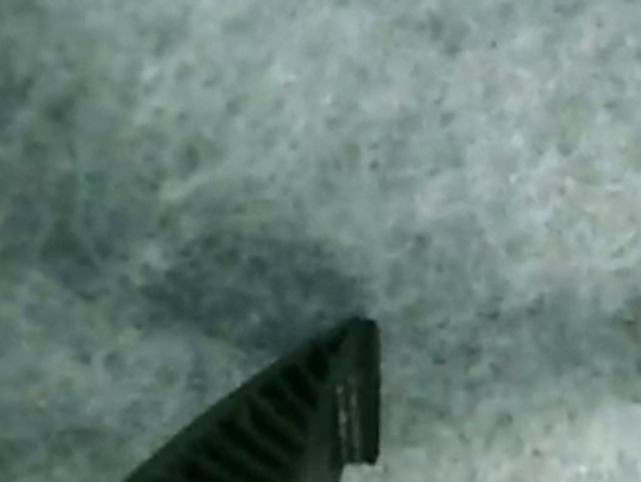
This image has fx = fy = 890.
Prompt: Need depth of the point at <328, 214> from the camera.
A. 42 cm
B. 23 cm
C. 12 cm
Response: C

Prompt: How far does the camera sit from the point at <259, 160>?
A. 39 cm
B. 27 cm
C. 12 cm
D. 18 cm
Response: C

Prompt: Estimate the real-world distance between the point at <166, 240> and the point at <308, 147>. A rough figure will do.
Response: 2 cm

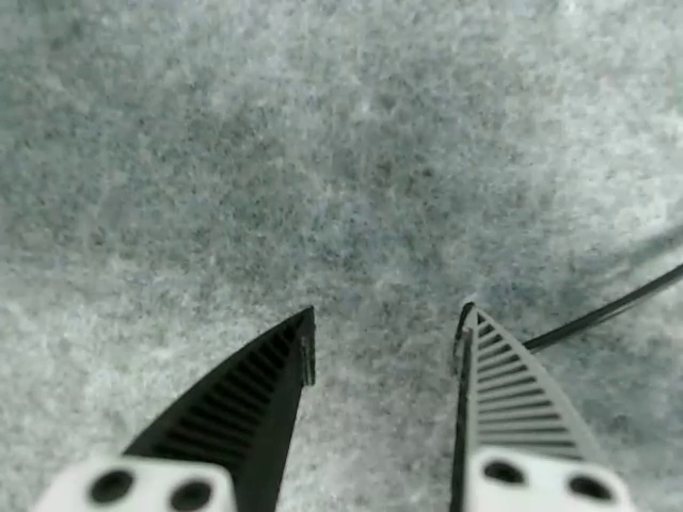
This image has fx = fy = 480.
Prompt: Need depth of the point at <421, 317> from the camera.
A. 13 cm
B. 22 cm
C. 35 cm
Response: A

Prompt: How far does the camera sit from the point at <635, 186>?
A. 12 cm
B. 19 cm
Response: A

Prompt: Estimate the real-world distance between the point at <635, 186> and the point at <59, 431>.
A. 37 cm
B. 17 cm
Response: B

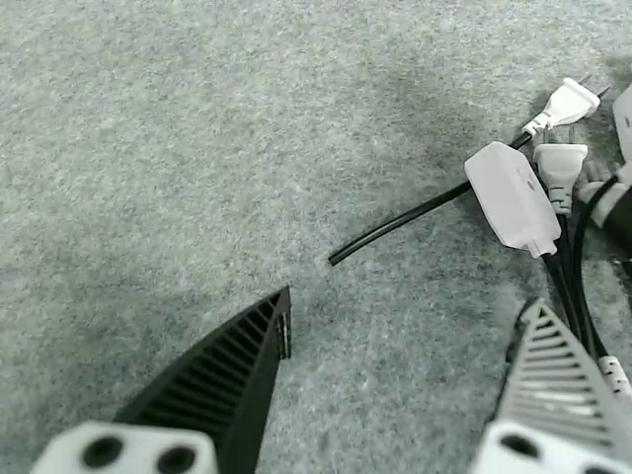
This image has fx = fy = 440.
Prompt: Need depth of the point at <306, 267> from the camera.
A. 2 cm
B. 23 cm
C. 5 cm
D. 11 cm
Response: B

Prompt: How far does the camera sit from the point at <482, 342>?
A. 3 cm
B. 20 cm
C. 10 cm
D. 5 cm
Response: B

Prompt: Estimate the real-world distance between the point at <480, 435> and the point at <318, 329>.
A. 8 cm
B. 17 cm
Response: A

